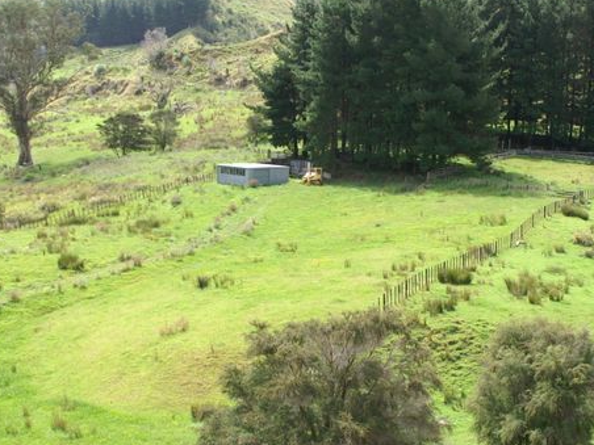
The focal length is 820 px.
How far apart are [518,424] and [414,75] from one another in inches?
1717

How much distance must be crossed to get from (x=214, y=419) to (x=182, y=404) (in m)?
8.38

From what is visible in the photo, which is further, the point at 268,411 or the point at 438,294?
the point at 438,294

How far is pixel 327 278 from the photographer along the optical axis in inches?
1533

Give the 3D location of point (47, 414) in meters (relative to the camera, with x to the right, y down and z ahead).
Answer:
(-8.40, 6.48, 27.96)

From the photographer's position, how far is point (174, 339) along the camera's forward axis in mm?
32883

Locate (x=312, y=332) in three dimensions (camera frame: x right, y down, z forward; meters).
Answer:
(0.38, 2.76, 20.54)

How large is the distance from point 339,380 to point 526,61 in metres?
59.4

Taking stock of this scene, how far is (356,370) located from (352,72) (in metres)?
47.2

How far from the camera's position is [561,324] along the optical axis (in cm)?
2423

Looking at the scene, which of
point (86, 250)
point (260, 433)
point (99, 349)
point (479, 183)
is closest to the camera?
point (260, 433)

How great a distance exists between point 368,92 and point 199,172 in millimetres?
15915

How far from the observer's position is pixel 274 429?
761 inches

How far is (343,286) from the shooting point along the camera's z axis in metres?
37.1

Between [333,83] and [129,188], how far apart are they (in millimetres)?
18240

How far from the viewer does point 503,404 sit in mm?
23076

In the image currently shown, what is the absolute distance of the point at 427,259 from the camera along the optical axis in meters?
40.6

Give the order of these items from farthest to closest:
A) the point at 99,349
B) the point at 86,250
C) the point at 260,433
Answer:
the point at 86,250 > the point at 99,349 > the point at 260,433

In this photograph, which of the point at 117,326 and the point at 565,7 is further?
the point at 565,7

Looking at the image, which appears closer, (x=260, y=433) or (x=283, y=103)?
(x=260, y=433)

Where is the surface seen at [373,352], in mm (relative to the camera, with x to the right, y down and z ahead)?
(2097, 3542, 22298)

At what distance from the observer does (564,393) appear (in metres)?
22.1

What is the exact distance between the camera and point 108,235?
4969 cm
